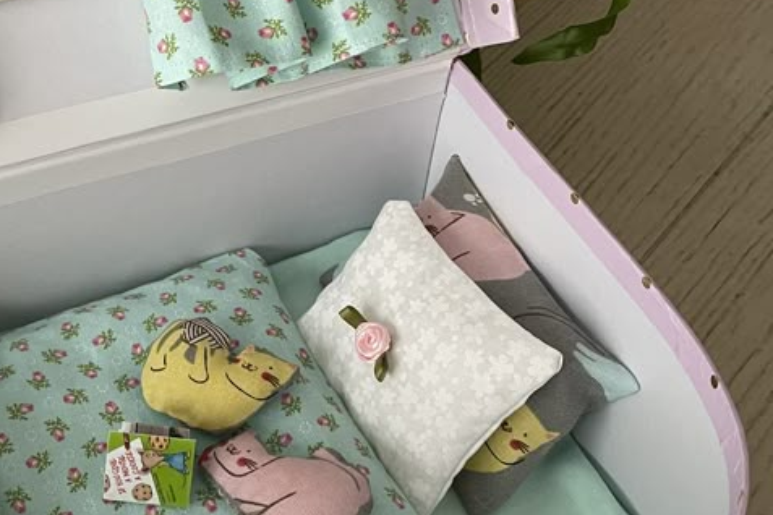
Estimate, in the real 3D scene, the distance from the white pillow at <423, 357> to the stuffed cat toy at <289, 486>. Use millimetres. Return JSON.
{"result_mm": 63}
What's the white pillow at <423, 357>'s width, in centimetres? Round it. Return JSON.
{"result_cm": 8}
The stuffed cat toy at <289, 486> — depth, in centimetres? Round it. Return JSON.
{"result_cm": 47}
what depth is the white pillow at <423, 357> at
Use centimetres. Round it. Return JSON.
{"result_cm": 50}
